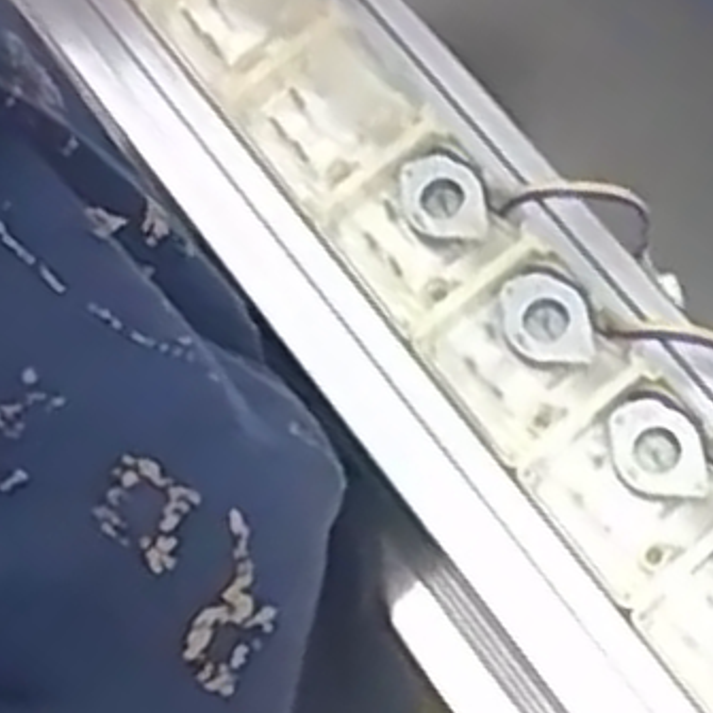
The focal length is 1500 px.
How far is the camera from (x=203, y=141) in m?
0.488

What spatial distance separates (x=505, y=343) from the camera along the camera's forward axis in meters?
0.449

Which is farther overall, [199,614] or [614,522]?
[614,522]

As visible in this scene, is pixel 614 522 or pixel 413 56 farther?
pixel 413 56

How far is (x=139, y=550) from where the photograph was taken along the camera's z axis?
26.9 centimetres

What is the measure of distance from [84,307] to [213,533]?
0.059 metres

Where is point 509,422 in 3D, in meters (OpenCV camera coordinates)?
(0.045, 0.019, 0.445)

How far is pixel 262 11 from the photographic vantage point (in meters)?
0.498

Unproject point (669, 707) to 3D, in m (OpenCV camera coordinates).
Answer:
(0.086, 0.096, 0.419)

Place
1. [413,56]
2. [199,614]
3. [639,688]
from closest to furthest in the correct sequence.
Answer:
[199,614], [639,688], [413,56]

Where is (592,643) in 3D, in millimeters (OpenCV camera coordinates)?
(66, 80, 427)

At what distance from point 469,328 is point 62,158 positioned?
0.483ft

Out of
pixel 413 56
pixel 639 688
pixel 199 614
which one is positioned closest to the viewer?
pixel 199 614

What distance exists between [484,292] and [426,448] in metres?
0.050

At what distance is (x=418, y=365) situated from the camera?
0.454 meters

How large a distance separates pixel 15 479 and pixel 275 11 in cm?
26.5

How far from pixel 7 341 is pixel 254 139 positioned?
0.637 feet

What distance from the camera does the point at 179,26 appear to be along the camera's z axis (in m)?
0.487

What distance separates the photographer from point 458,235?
0.458 m

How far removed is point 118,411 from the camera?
0.985ft

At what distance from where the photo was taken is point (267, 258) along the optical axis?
0.474 meters

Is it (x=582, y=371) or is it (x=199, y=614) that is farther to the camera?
(x=582, y=371)
